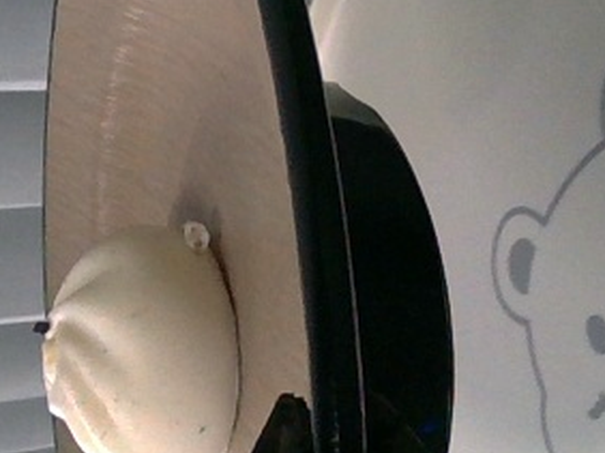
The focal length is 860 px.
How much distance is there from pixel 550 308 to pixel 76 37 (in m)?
0.148

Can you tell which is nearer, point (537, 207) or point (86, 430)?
point (86, 430)

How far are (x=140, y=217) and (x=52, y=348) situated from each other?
5.5 cm

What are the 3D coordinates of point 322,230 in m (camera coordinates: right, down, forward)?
(0.002, 0.000, 0.083)

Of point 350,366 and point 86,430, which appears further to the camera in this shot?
point 86,430

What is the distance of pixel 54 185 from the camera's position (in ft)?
0.877

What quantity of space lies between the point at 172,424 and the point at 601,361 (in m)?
0.109

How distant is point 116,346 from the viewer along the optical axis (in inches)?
6.91

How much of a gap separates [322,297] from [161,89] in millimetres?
132

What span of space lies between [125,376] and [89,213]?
0.093 m

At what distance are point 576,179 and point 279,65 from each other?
155 millimetres

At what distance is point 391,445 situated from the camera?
84 mm

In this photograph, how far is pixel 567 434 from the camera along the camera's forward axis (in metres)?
0.230

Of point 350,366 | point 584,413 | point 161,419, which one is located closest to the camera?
point 350,366

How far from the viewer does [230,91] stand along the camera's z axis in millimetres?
171

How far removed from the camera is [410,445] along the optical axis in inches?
3.30

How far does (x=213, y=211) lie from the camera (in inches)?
7.49

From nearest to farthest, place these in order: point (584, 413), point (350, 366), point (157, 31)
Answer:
point (350, 366)
point (157, 31)
point (584, 413)

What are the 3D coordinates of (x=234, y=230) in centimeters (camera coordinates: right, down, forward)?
(-1.4, 0.1, 17.9)

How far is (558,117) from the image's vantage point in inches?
8.98

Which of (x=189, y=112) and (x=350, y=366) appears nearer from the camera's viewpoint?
(x=350, y=366)

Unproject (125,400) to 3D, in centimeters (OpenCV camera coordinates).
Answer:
(-3.7, 3.6, 17.4)

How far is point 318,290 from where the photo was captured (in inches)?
3.25
